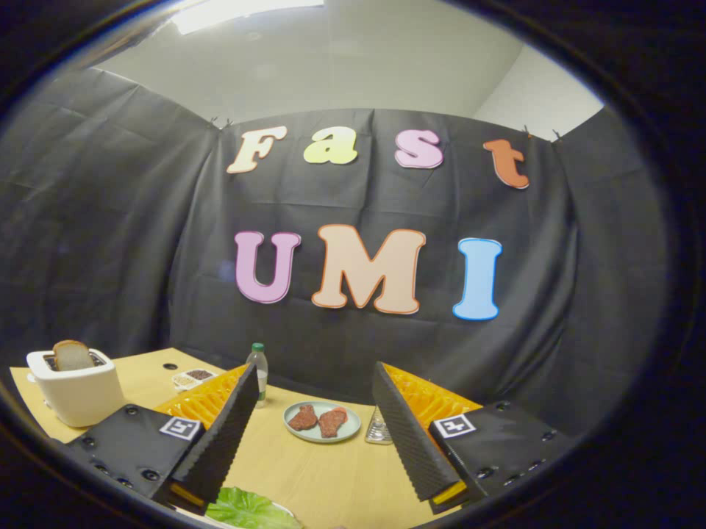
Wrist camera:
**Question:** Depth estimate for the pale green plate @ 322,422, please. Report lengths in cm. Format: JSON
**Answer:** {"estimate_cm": 47.8}

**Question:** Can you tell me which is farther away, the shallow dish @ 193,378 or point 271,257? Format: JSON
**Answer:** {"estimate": "point 271,257"}

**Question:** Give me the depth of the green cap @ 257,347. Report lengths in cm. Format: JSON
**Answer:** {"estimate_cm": 54.6}

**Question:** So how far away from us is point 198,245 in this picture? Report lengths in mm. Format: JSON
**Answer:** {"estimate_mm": 895}

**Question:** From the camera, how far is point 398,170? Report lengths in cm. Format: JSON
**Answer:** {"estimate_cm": 78.5}

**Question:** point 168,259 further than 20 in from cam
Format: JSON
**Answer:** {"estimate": true}

